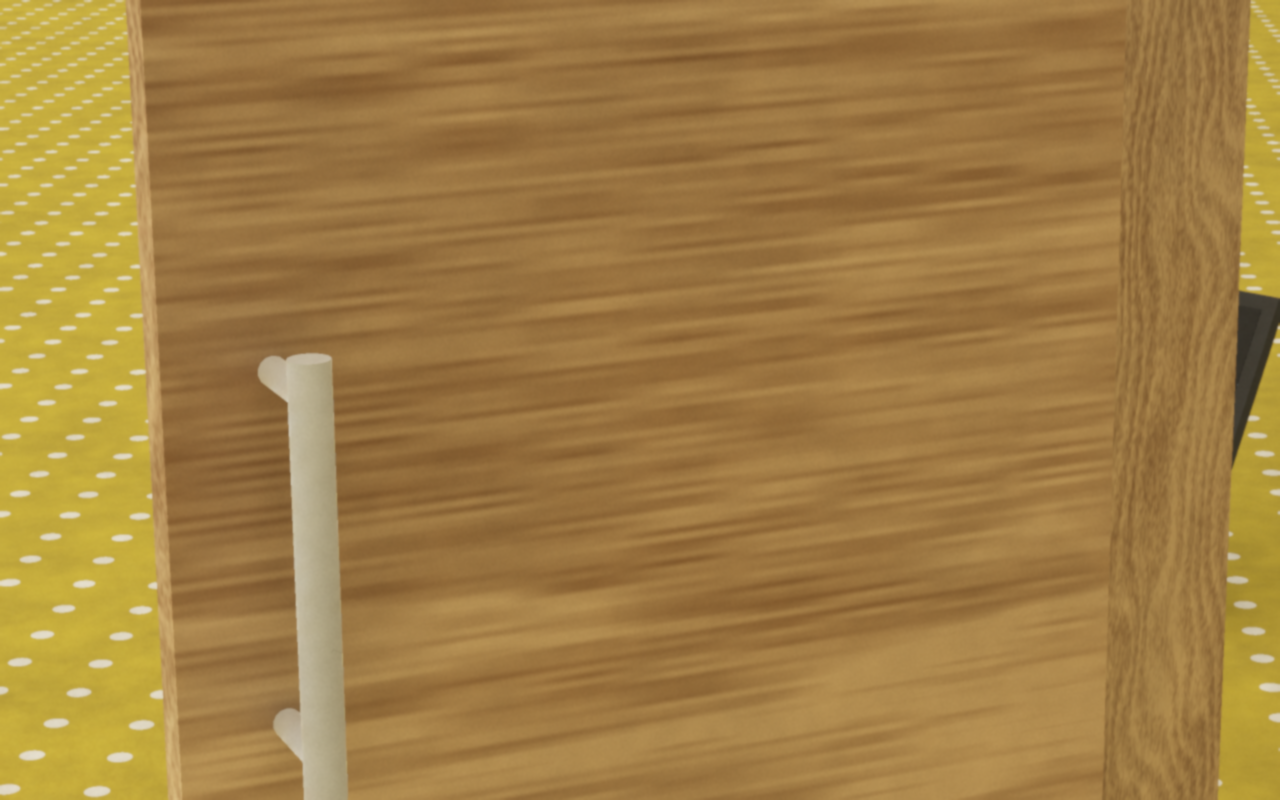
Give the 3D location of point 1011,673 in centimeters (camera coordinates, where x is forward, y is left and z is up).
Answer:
(88.4, -10.7, -7.9)

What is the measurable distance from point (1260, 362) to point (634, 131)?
103.1 centimetres

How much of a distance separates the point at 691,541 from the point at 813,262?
0.270ft

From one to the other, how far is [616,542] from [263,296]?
12.2 cm

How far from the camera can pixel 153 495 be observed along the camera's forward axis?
0.778m

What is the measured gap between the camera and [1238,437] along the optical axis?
5.773 feet

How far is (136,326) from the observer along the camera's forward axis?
2.511m

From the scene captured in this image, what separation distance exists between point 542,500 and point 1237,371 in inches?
40.45

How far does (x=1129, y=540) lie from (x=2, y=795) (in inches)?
31.00

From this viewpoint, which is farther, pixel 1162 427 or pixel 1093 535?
pixel 1162 427

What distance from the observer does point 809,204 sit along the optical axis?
0.822 meters

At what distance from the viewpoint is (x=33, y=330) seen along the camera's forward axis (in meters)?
2.501

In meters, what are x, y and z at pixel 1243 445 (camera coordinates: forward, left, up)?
(2.135, -0.420, -0.032)

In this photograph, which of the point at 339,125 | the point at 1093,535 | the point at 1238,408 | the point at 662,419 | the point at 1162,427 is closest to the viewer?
the point at 339,125

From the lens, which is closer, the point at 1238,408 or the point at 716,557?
the point at 716,557

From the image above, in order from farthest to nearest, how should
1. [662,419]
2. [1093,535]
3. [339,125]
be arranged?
[1093,535] → [662,419] → [339,125]

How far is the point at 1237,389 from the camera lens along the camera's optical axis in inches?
69.46

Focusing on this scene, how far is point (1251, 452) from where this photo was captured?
6.949ft

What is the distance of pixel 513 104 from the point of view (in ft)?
2.559

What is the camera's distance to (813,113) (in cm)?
81.6

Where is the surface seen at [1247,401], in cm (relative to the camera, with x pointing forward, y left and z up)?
(175.9, -34.8, -0.1)

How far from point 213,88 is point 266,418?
8.5 cm

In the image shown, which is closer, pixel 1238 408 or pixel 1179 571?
pixel 1179 571
